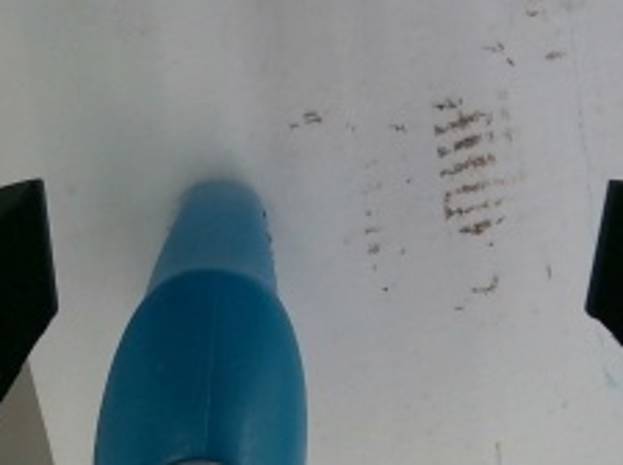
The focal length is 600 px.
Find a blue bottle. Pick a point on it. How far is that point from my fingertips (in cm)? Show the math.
Where the fingertips would meet: pixel (312, 206), depth ~ 11.2 cm
Blue bottle: pixel (203, 416), depth ~ 13.3 cm
Ahead = object depth - fingertip depth = 13.3 - 11.2 = 2.1 cm
Right of the fingertips ~ -2.2 cm
Down from the fingertips ~ 4.8 cm
Straight-line distance = sqrt(ahead**2 + right**2 + down**2) = sqrt(2.1**2 + (-2.2)**2 + 4.8**2) = 5.7 cm
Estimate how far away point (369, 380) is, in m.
0.320
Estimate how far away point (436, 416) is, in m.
0.326
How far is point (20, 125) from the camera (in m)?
0.290
